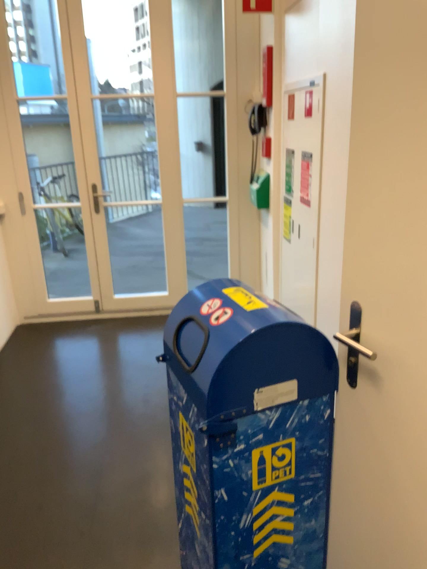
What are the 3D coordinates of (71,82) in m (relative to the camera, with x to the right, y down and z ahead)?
(-1.02, -1.42, 3.45)

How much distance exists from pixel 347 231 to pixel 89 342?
9.42ft

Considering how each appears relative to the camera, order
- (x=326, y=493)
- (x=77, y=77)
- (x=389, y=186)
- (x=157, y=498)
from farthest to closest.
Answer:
(x=77, y=77) → (x=157, y=498) → (x=326, y=493) → (x=389, y=186)

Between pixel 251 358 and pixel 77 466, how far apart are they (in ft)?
5.00

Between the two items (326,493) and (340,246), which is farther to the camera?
(340,246)

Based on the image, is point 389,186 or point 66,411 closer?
point 389,186

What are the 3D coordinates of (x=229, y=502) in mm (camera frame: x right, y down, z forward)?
(43, 585, 1244)

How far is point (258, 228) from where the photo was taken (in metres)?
3.80

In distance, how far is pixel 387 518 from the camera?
115cm

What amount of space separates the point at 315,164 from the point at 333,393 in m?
1.48

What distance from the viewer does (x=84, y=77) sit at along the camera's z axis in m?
3.47

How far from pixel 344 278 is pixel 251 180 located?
107 inches

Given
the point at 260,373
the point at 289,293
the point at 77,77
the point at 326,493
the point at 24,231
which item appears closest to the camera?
the point at 260,373

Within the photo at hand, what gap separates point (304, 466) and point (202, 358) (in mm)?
451

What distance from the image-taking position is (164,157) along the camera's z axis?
362 centimetres

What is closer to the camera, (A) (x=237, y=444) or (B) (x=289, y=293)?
(A) (x=237, y=444)

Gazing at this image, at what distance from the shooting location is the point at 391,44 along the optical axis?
0.92 metres

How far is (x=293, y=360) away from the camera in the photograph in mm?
1193

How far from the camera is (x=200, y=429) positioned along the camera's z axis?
3.94 ft

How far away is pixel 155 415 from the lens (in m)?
2.66

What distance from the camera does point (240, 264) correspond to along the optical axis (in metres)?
3.99

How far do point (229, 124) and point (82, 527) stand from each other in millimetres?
2759

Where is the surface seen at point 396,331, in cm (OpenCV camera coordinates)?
(40, 11, 103)
